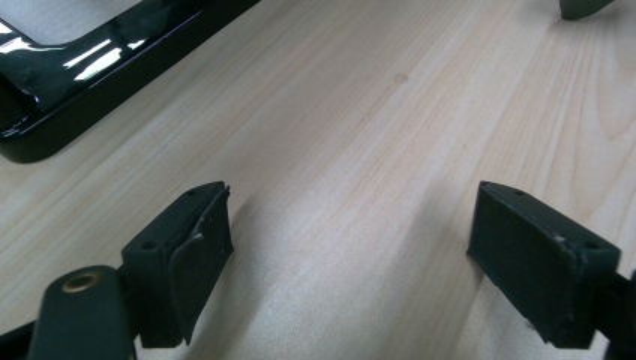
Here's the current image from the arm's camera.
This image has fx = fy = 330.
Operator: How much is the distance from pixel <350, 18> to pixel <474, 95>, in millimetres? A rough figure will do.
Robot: ~70mm.
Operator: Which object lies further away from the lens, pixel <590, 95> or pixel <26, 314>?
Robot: Pixel <590, 95>.
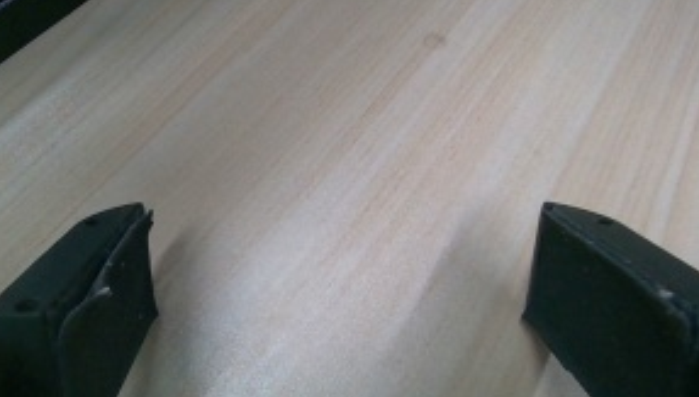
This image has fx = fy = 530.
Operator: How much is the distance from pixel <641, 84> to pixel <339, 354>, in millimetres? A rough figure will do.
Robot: ~105mm.
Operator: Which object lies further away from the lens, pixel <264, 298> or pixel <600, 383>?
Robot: Pixel <264, 298>.
